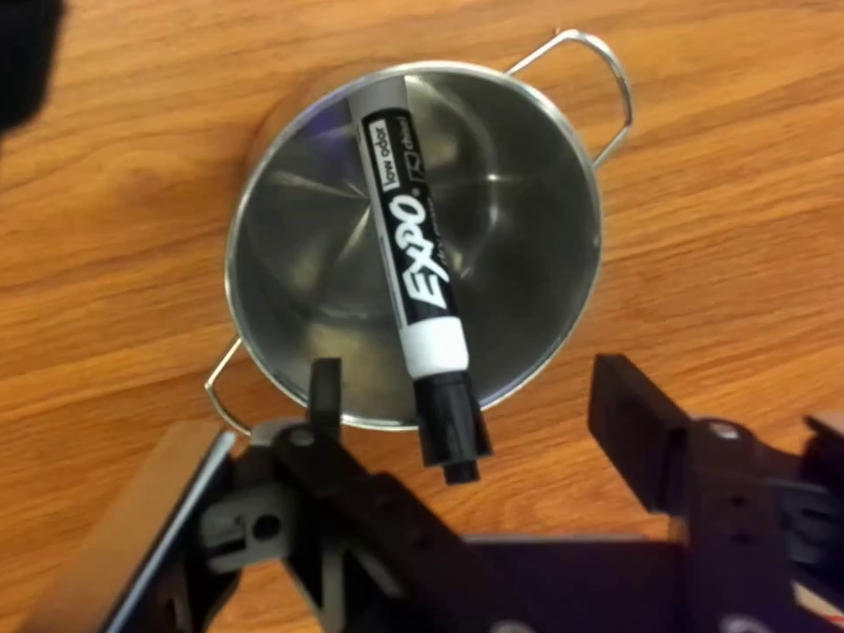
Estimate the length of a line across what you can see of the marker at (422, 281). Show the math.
Real size ≈ 1.6 cm
Opposite edges: (389, 289), (451, 275)
Size in pixels = √((451 − 389)² + (289 − 275)²) = 64 px
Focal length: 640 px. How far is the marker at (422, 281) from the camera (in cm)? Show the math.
Distance = focal length × real size ÷ size in pixels = 640 × 1.6 ÷ 64 = 16.0 cm
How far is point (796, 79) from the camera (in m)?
0.23
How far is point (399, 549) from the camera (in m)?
0.08
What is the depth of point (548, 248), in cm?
18.1
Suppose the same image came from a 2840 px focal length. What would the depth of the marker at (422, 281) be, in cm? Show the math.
Distance = focal length × real size ÷ size in pixels = 2840 × 1.6 ÷ 64 = 71.0 cm
